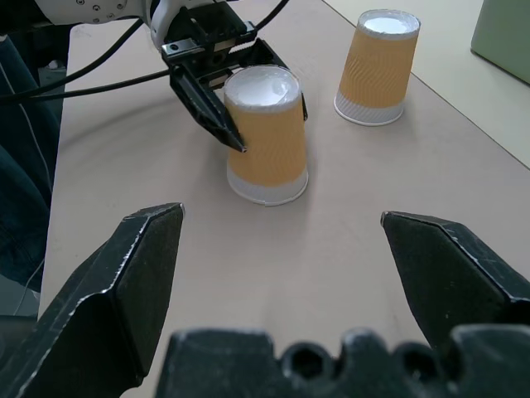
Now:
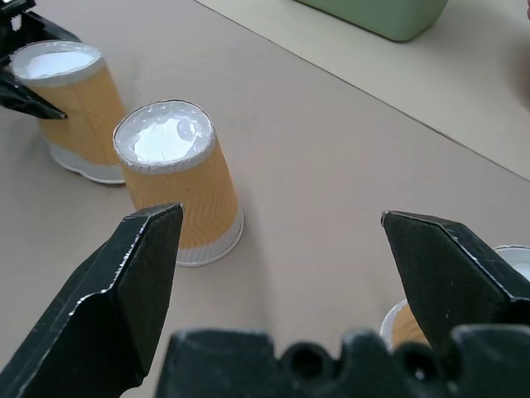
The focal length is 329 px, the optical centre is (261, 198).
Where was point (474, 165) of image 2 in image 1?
out of view
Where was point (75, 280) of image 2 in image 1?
on the gripper
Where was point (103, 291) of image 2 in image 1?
on the gripper
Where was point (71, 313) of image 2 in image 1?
on the gripper
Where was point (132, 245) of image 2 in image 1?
on the gripper
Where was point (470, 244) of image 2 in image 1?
on the gripper
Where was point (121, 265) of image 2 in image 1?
on the gripper
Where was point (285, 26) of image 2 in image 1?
[500, 100]
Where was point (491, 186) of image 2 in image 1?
out of view
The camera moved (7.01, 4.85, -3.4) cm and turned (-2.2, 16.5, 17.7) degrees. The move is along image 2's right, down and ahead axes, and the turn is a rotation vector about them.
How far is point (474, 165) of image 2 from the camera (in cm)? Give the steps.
Match in image 1: out of view, so can't triangulate
Depth by eye ≈ 26.1 cm
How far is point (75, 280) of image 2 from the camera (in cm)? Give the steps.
Match in image 1: it moves with the camera, so can't triangulate
Depth by eye ≈ 6.0 cm
